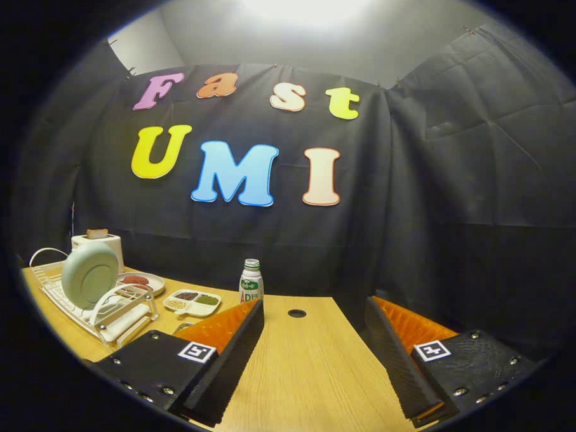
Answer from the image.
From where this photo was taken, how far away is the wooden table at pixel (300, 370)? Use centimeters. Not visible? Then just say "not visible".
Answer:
Approximately 28 cm
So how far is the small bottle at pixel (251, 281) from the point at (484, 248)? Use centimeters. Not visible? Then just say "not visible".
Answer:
Approximately 65 cm
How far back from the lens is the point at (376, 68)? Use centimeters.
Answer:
Approximately 96 cm
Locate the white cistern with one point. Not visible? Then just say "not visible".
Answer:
not visible
